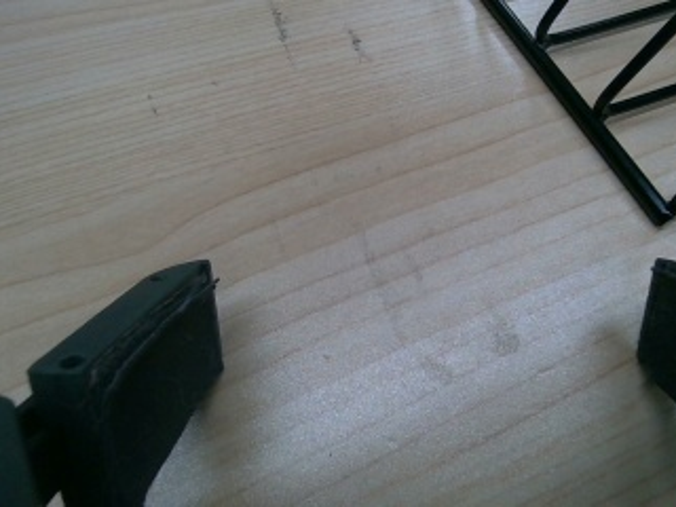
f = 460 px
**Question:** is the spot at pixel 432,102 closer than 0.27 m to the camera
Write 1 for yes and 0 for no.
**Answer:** 1

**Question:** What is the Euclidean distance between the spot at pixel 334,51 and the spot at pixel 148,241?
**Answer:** around 0.081 m

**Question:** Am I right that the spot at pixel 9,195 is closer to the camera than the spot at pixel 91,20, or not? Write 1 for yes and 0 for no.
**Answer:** 1

